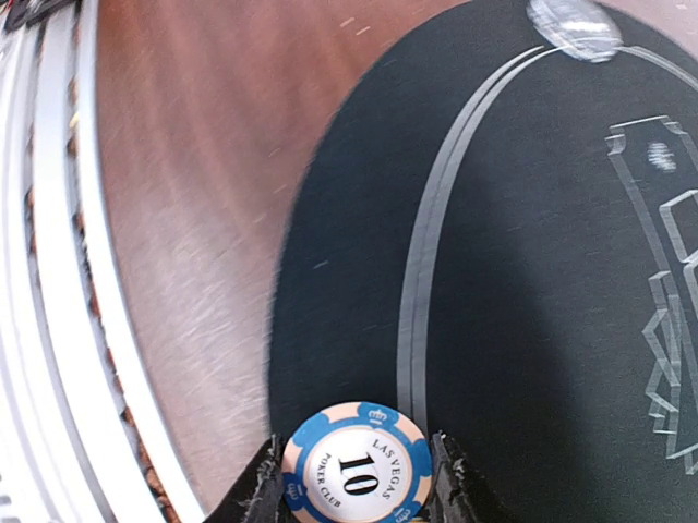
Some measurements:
The point at x=308, y=501 or the point at x=329, y=155: which one is nearer the camera? the point at x=308, y=501
Where along the depth axis is the point at x=390, y=354, counting from the camera? 12.3 cm
Which one is more in the foreground, the point at x=192, y=77 or the point at x=192, y=488? the point at x=192, y=488
